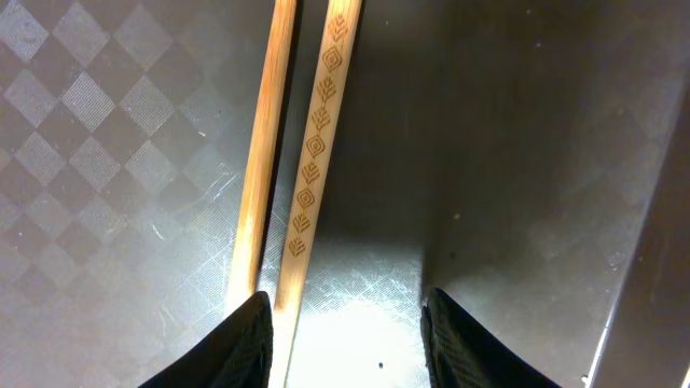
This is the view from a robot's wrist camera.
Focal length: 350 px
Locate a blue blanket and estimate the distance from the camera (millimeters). I can't tell, because I don't see any blue blanket.
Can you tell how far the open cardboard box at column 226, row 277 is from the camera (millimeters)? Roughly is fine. I don't see the open cardboard box anywhere in the frame.
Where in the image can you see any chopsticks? column 313, row 162
